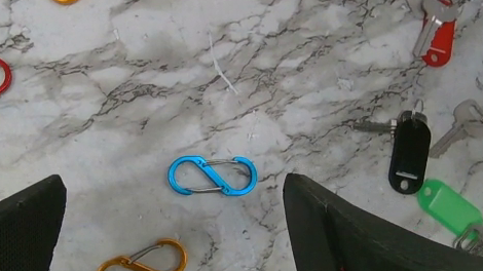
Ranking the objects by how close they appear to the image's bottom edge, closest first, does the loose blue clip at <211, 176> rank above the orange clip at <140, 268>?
no

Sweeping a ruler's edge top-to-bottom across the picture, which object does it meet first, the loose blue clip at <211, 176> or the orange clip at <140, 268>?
the loose blue clip

